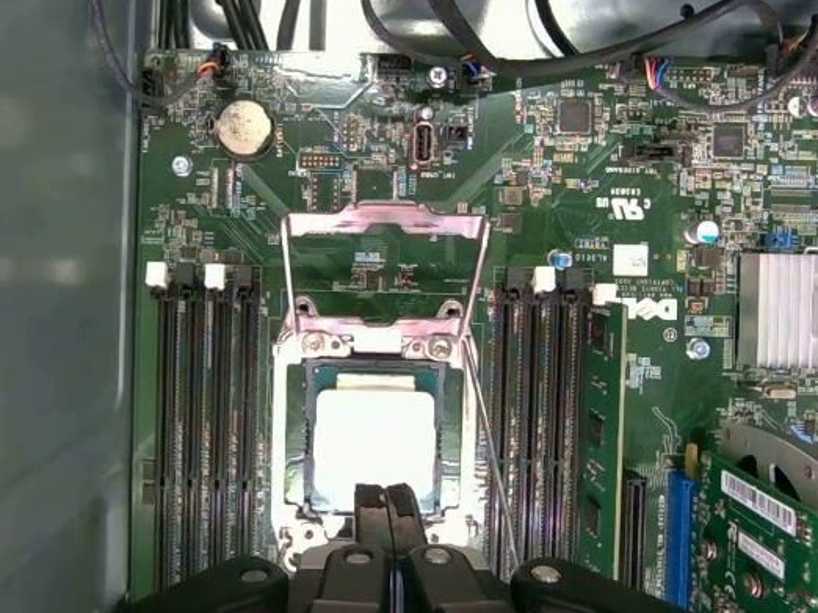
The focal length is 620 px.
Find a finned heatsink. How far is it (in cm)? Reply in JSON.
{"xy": [795, 309], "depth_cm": 22.0}
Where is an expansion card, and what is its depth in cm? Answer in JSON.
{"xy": [767, 524], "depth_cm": 18.0}
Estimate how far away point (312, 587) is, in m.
0.099
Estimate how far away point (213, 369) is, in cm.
22.9
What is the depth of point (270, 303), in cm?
23.2
